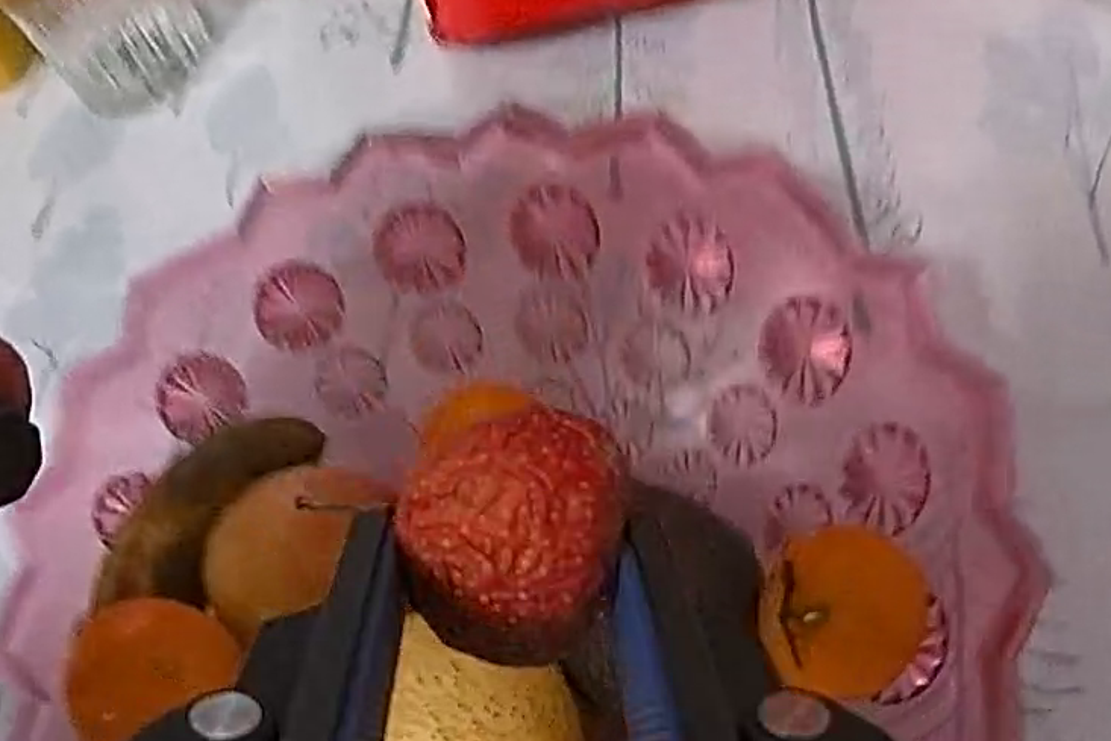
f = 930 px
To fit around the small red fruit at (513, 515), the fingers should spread 27 mm.
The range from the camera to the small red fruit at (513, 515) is 108 mm.
